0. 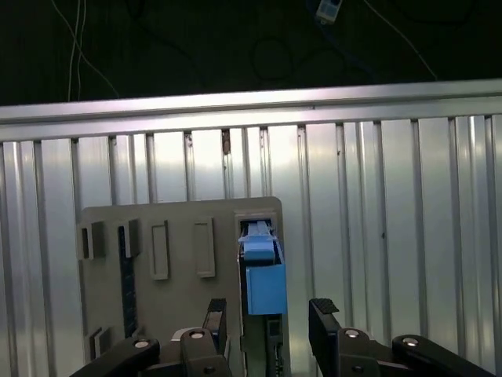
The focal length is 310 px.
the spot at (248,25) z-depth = 1112 millimeters.
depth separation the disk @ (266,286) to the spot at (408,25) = 951 millimeters.
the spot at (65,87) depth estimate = 1131 millimeters.
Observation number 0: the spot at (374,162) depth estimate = 323 millimeters.
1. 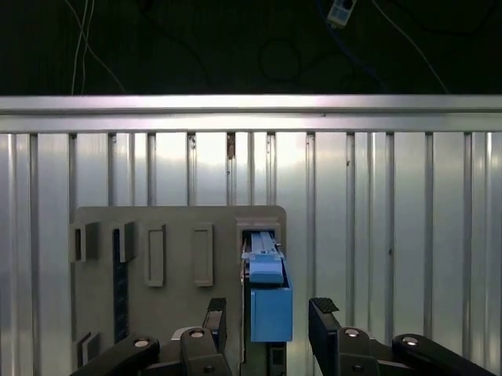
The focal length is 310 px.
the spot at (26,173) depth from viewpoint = 308 millimeters.
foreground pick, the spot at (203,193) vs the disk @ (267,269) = The disk @ (267,269).
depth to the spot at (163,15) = 1102 millimeters.
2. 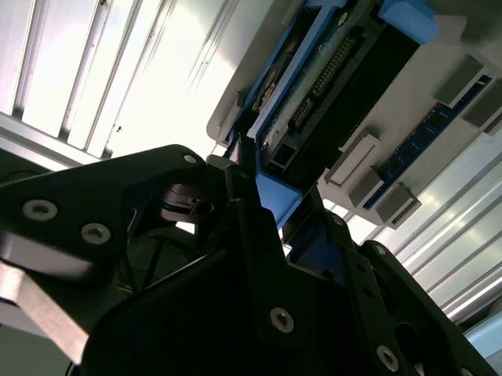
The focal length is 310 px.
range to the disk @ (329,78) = 105 millimeters.
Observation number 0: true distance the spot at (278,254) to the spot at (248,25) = 1130 millimeters.
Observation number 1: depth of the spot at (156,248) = 292 millimeters.
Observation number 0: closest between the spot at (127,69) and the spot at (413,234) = The spot at (413,234).
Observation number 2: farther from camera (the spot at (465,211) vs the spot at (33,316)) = The spot at (465,211).
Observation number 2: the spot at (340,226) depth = 120 millimeters.
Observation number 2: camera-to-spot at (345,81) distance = 101 millimeters.
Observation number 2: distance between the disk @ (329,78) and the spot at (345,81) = 6 millimeters.
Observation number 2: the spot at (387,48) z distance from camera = 94 millimeters.
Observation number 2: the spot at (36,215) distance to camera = 62 millimeters.
